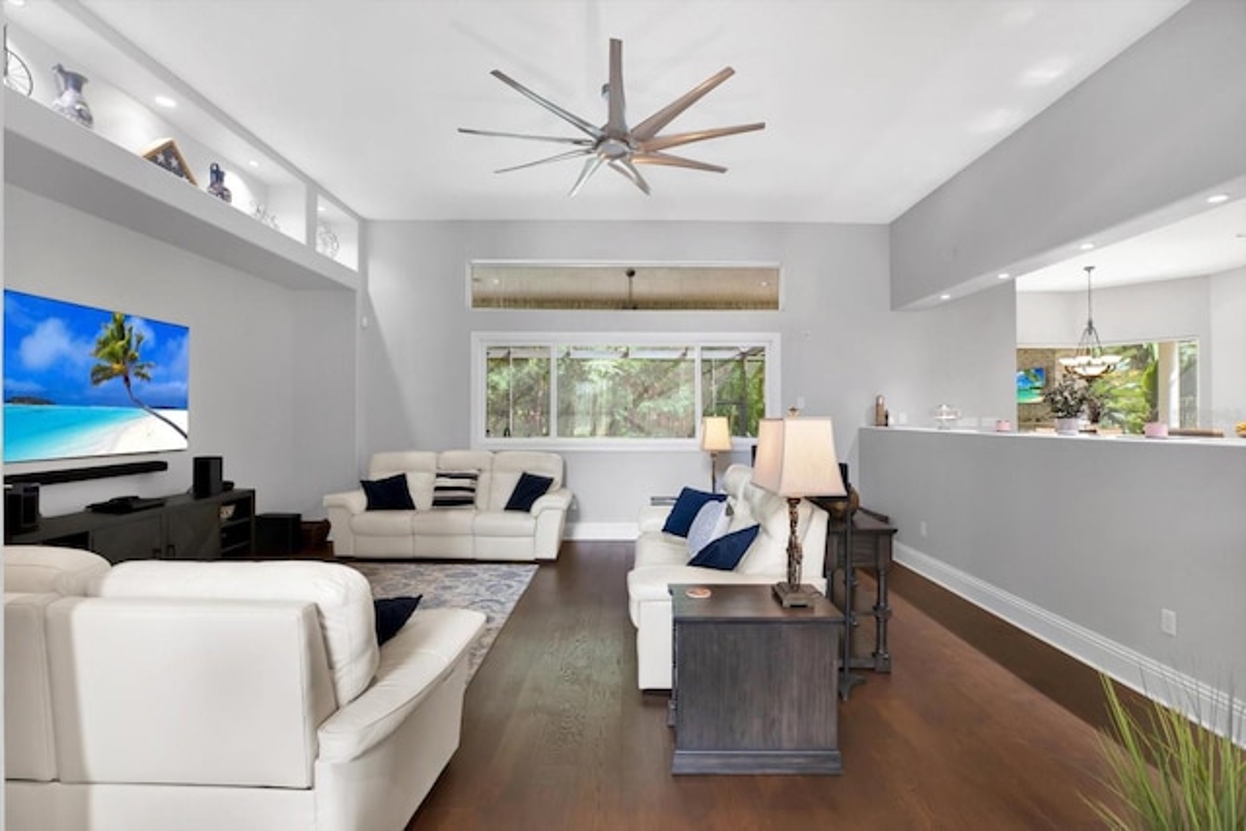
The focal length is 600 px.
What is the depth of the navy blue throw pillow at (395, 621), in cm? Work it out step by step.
Edge pixels: (382, 597), (382, 646)
Real size ≈ 17.4 cm
Apparent size = 646 - 597 = 49 px
Depth = focal length × real size / apparent size = 600 × 17.4 / 49 = 213.1 cm
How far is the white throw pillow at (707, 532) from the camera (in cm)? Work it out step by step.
Edge pixels: (727, 500), (689, 557)
Real size ≈ 39.8 cm
Apparent size = √((727 - 689)² + (557 - 500)²) = 69 px
Depth = focal length × real size / apparent size = 600 × 39.8 / 69 = 346.1 cm
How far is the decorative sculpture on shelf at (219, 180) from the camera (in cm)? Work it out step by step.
Edge pixels: (214, 163), (226, 202)
Real size ≈ 30.1 cm
Apparent size = √((226 - 214)² + (202 - 163)²) = 41 px
Depth = focal length × real size / apparent size = 600 × 30.1 / 41 = 440.5 cm
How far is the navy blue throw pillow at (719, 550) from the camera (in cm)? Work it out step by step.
Edge pixels: (688, 564), (759, 530)
Real size ≈ 38.7 cm
Apparent size = √((759 - 688)² + (564 - 530)²) = 79 px
Depth = focal length × real size / apparent size = 600 × 38.7 / 79 = 293.9 cm
